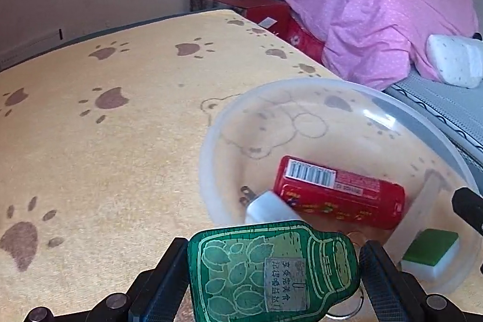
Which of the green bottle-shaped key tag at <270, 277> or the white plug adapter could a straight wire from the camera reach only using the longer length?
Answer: the white plug adapter
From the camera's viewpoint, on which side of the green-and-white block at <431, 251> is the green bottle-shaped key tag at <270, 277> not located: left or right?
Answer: right
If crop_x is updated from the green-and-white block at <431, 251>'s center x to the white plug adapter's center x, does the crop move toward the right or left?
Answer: left
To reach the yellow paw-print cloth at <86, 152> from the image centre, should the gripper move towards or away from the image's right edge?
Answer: away from
